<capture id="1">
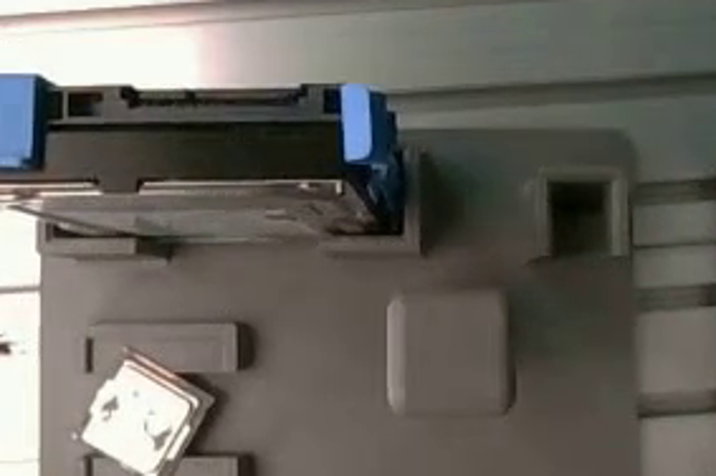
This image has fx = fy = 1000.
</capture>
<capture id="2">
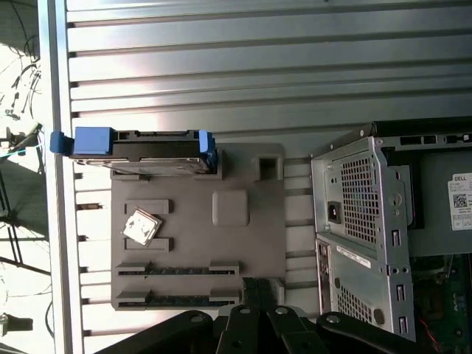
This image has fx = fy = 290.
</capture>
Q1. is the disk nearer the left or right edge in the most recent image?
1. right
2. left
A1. 2.

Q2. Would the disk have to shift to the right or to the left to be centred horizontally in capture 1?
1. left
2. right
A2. 2.

